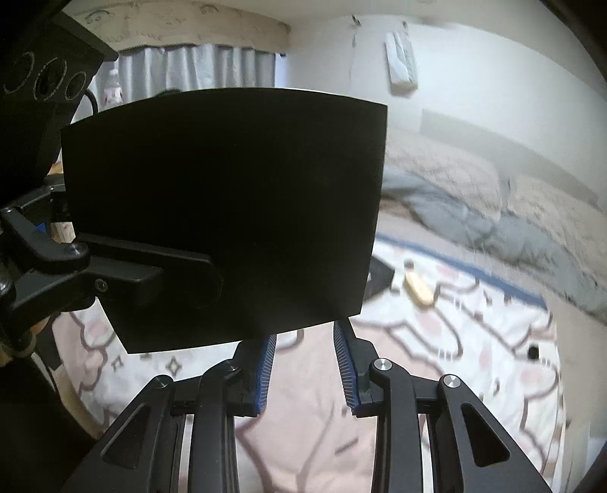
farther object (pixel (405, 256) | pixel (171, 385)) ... pixel (405, 256)
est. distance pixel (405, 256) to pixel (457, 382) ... 48.2cm
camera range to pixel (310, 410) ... 26.2cm
